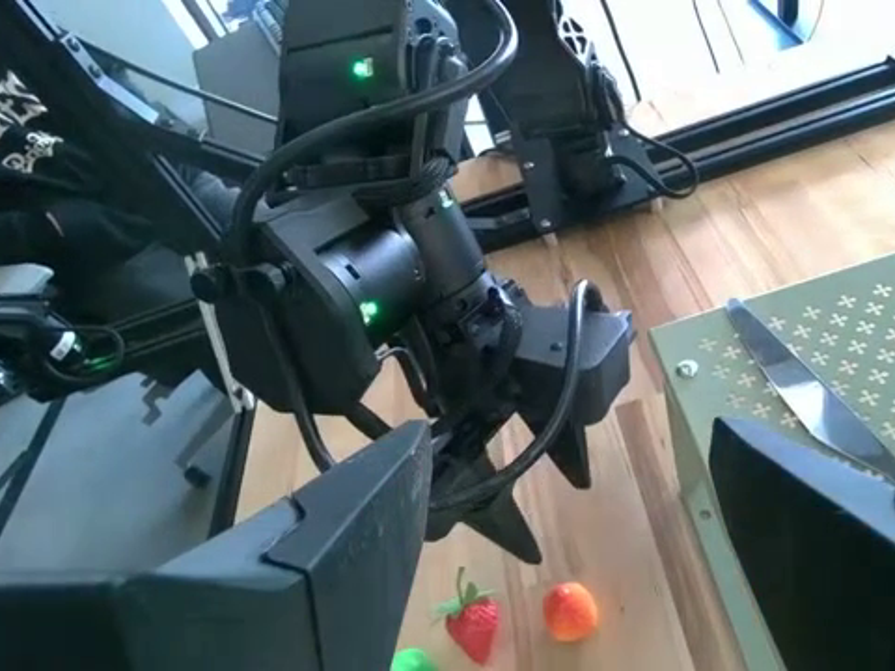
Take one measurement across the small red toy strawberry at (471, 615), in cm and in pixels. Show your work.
True span ≈ 3.0 cm
Edges: (451, 637), (489, 598)
Apparent span = √((489 - 451)² + (637 - 598)²) = 54 px
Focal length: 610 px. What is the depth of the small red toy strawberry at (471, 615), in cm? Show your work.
Depth = focal length × true span / apparent span = 610 × 3.0 / 54 = 33.9 cm
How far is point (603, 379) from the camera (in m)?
0.269
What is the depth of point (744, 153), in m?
0.577
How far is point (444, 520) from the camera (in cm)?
25.6
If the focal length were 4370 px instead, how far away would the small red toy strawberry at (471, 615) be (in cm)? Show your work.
Depth = focal length × true span / apparent span = 4370 × 3.0 / 54 = 242.8 cm
